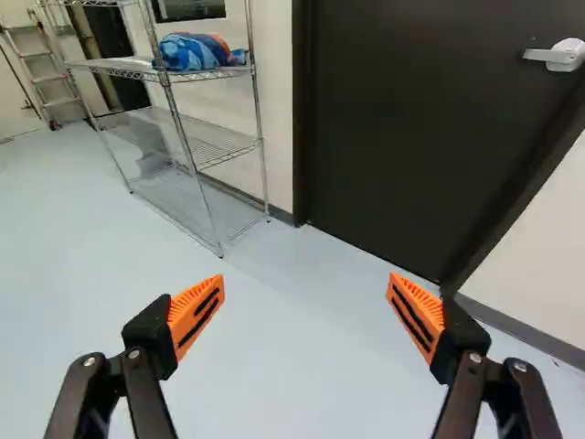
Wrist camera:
please estimate depth for the surface at <480, 143>
I need it in centimeters. Reply in plain English.
Answer:
The scene depth at the surface at <480, 143> is 75.6 cm.
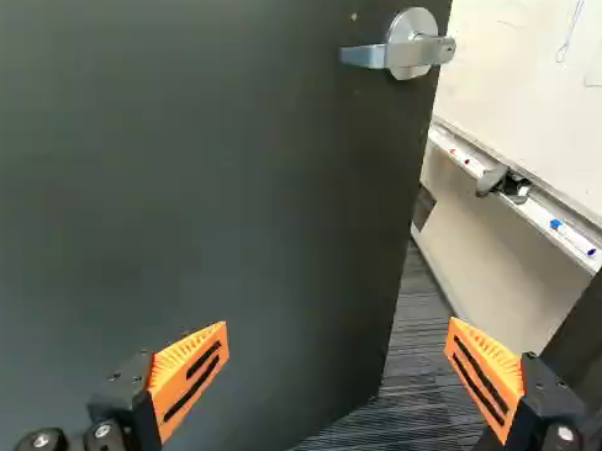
please estimate depth for the surface at <355, 158>
I need it in centimeters. Reply in plain English.
Answer:
The scene depth at the surface at <355, 158> is 47.0 cm.
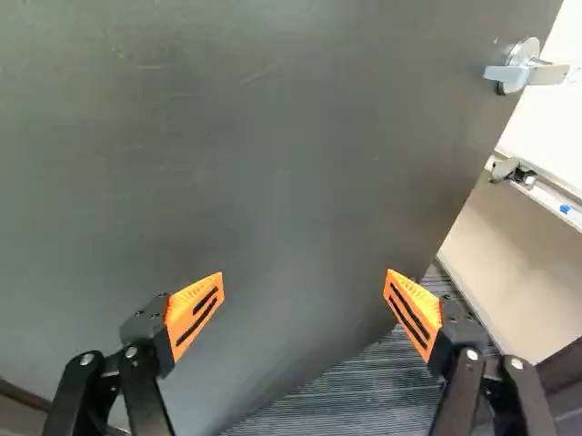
please estimate depth for the surface at <333, 52>
I need it in centimeters. Reply in plain English.
Answer:
The scene depth at the surface at <333, 52> is 22.3 cm.
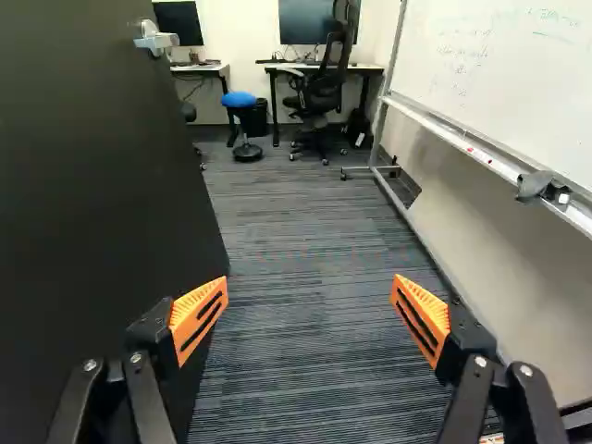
please estimate depth for the surface at <462, 251>
I need it in centimeters. Reply in plain English.
Answer:
The scene depth at the surface at <462, 251> is 114.2 cm.
